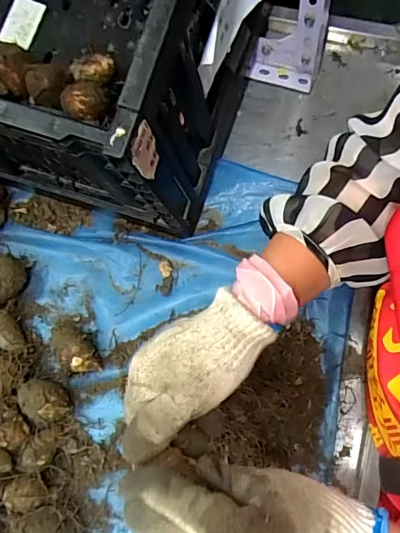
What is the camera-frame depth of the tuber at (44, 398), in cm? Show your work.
Edge pixels: (17, 402), (72, 403)
Actual size parallel to the image plane ≈ 5.7 cm
Apparent size = √((72 - 17)² + (403 - 402)²) = 55 px
Focal length ≈ 430 px
Depth = focal length × actual size / apparent size = 430 × 5.7 / 55 = 44.6 cm
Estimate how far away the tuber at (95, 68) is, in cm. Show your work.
Edge pixels: (70, 65), (115, 69)
Actual size parallel to the image plane ≈ 5.3 cm
Apparent size = √((115 - 70)² + (69 - 65)²) = 45 px
Depth = focal length × actual size / apparent size = 430 × 5.3 / 45 = 50.6 cm
